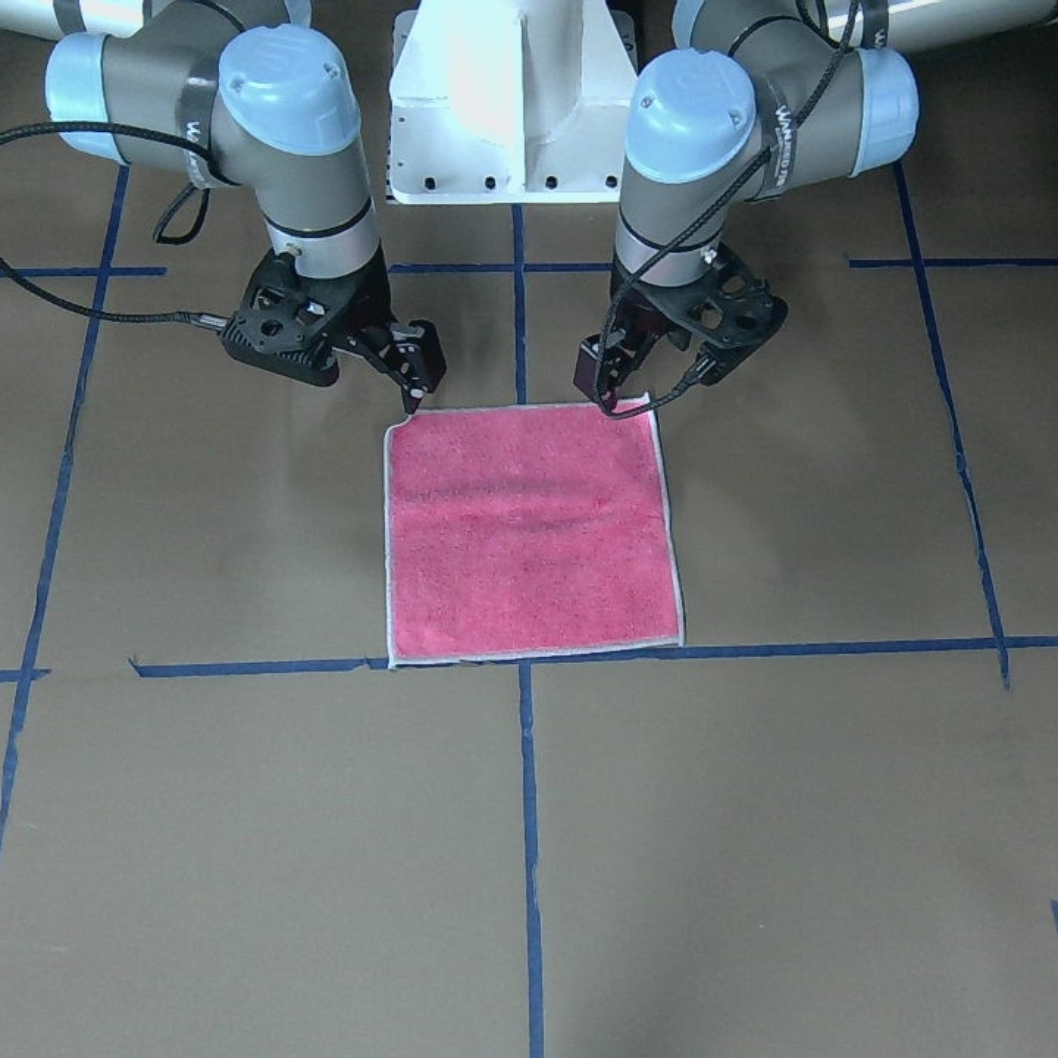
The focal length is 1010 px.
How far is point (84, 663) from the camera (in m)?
0.818
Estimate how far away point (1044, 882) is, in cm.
77.9
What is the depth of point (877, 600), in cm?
87.2
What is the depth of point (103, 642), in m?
0.824
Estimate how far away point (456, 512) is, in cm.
88.1
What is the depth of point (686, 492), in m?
0.896
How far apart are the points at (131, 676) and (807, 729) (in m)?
0.546
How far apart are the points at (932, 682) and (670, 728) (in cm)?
22.3
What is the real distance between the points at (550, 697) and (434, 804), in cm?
12.2
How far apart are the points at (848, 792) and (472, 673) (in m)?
0.314
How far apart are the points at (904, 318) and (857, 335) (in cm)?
5.4
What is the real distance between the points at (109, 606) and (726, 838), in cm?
53.4
